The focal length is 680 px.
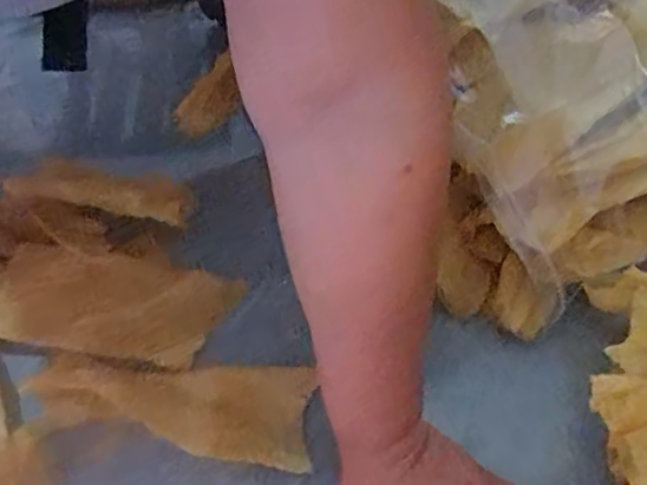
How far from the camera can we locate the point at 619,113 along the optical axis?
19.18 inches

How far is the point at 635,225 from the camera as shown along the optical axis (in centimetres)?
48.8

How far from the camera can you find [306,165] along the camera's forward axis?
1.072ft

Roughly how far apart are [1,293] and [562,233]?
40.8cm

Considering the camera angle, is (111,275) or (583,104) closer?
(583,104)

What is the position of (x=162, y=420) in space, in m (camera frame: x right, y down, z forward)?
(-0.108, 0.119, 0.458)

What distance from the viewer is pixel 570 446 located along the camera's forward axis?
0.445 meters

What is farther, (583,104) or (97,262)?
(97,262)

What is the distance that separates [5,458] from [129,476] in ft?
0.261

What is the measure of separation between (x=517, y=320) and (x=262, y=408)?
18.9 cm

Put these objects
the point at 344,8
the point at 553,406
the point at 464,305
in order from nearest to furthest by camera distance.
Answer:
the point at 344,8 → the point at 553,406 → the point at 464,305

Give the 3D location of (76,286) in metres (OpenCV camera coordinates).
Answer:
(-0.191, 0.034, 0.530)

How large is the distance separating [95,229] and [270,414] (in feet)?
0.711

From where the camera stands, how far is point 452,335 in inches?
20.06

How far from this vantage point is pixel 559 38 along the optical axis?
519 millimetres

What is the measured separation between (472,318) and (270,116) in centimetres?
26.2

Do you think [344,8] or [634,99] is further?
[634,99]

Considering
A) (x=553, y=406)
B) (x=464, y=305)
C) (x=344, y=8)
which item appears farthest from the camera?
(x=464, y=305)

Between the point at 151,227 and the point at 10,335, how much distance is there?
13.3 centimetres

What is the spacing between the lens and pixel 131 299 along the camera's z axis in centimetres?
53.4

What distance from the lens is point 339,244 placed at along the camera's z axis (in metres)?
0.341

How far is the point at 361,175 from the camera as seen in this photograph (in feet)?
1.060

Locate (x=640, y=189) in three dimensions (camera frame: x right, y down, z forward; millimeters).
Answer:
(226, -38, 479)
